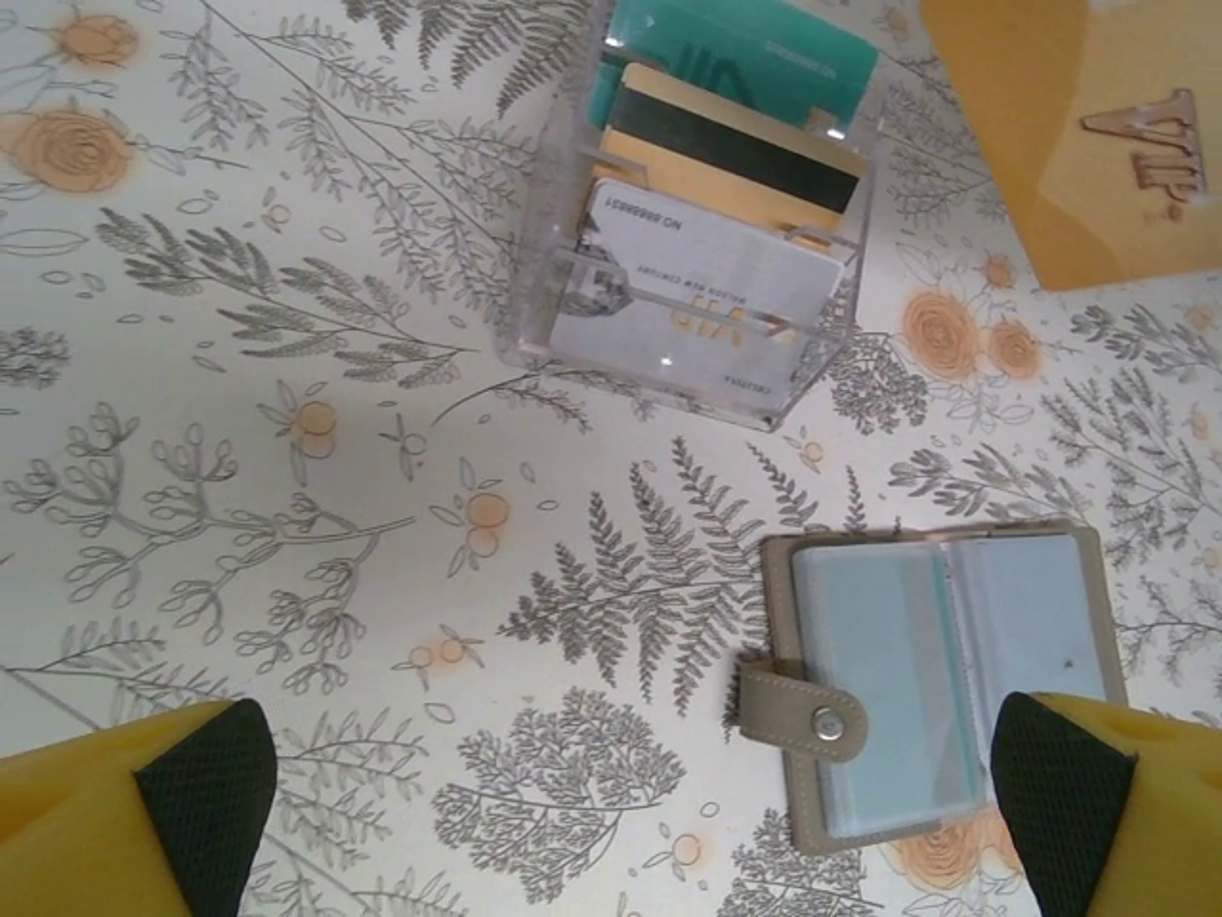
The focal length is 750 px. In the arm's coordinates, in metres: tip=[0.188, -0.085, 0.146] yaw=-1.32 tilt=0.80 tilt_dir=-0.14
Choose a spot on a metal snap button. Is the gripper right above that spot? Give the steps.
Metal snap button: pixel (825, 721)
Where the gripper would land: (457, 698)
Error right in the image ≈ 0.110 m
Error up in the image ≈ -0.009 m
Image right, in the arm's axes = (cos(yaw), sin(yaw)) = (cos(-1.32), sin(-1.32)) = (0.248, -0.969)
Image up, in the arm's axes = (-sin(yaw), cos(yaw)) = (0.969, 0.248)
Move = error right * image right + error up * image up = 0.110 * (0.248, -0.969) + (-0.009) * (0.969, 0.248) = (0.019, -0.109) m
New position = tip + move = (0.188, -0.085) + (0.019, -0.109) = (0.207, -0.194) m
Distance to move = sqrt(0.019^2 + (-0.109)^2) = 0.111 m
Lined up (within 0.02 m)? 0.111 >= 0.02, so no
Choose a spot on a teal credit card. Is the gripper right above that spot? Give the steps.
Teal credit card: pixel (766, 56)
Where the gripper would land: (457, 698)
Error right in the image ≈ 0.081 m
Error up in the image ≈ 0.199 m
Image right, in the arm's axes = (cos(yaw), sin(yaw)) = (cos(-1.32), sin(-1.32)) = (0.248, -0.969)
Image up, in the arm's axes = (-sin(yaw), cos(yaw)) = (0.969, 0.248)
Move = error right * image right + error up * image up = 0.081 * (0.248, -0.969) + 0.199 * (0.969, 0.248) = (0.213, -0.029) m
New position = tip + move = (0.188, -0.085) + (0.213, -0.029) = (0.401, -0.114) m
Distance to move = sqrt(0.213^2 + (-0.029)^2) = 0.215 m
Lined up (within 0.02 m)? 0.215 >= 0.02, so no
